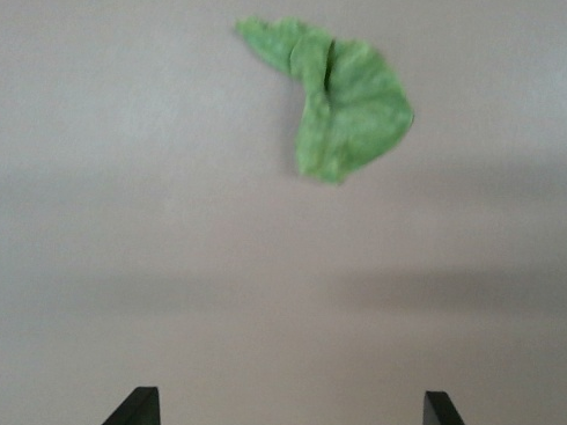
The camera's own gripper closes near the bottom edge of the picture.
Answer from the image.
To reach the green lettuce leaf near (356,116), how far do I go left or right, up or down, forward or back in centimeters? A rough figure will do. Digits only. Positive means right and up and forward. 4, 14, 18
